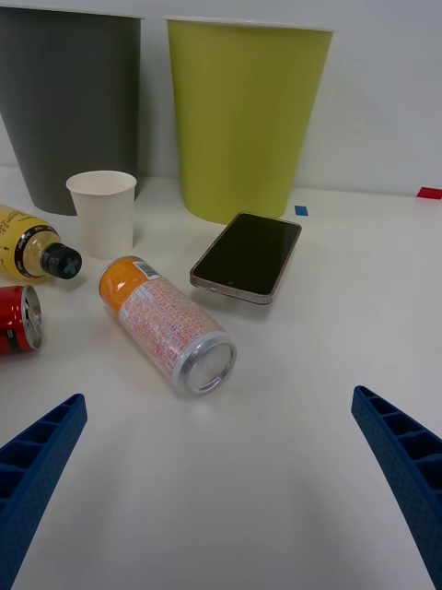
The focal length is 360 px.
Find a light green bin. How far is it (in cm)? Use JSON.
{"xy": [245, 116], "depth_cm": 41.1}
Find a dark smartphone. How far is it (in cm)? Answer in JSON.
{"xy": [247, 257], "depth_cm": 35.9}
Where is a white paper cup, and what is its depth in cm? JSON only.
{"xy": [102, 212], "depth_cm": 37.1}
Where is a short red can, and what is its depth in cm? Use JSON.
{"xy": [17, 318], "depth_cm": 26.6}
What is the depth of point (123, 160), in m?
0.505
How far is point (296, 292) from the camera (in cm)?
38.2
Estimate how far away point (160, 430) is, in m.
0.243
